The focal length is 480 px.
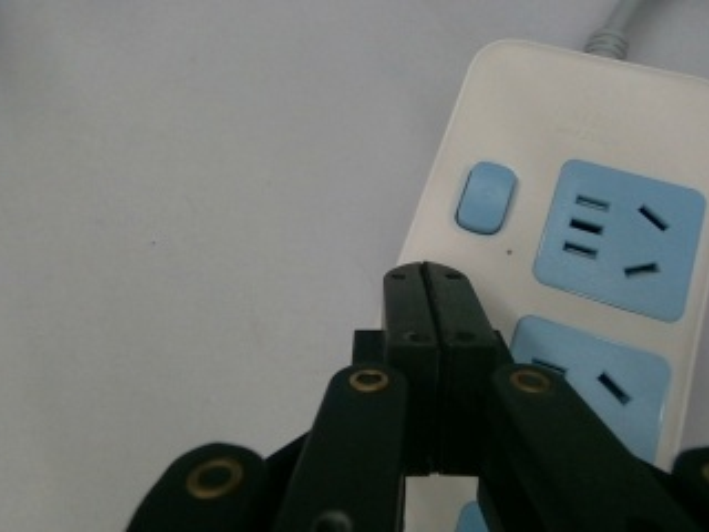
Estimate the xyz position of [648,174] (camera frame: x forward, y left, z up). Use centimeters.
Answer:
(11.5, -7.2, 2.3)

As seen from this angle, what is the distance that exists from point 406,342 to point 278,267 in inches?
3.43

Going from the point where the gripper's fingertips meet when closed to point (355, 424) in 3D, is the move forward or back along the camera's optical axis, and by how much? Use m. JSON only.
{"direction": "back", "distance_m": 0.051}

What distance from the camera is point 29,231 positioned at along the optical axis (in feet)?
0.57

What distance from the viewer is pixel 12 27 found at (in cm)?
20.4

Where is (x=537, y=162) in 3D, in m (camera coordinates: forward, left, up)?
(0.120, -0.046, 0.026)

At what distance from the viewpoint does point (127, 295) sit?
0.16 metres

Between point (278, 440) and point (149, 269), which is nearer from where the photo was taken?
point (278, 440)

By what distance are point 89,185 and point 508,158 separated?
14.4cm

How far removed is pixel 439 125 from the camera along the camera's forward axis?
159 mm

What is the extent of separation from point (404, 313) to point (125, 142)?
143 mm

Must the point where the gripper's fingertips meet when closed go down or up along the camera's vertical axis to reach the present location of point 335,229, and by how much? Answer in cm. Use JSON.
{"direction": "up", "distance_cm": 1.8}

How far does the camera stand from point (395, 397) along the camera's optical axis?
65 mm

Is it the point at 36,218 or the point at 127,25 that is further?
the point at 127,25

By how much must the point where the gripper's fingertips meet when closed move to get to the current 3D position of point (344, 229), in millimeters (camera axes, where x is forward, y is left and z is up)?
(42, 16, 18)

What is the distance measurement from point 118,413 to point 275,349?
0.05 meters

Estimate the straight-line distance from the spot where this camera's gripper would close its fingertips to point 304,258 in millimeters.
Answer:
51

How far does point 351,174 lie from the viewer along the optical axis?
0.524 feet

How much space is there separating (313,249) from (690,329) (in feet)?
0.34

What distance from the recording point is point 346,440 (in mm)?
58

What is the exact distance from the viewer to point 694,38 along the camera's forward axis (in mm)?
155

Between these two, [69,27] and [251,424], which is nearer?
[251,424]

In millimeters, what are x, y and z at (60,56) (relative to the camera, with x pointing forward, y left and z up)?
(195, 117, 84)

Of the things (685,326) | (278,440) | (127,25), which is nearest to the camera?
(685,326)

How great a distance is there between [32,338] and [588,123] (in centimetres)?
18.0

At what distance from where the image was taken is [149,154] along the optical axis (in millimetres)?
175

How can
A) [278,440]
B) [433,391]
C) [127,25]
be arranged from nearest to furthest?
[433,391] → [278,440] → [127,25]
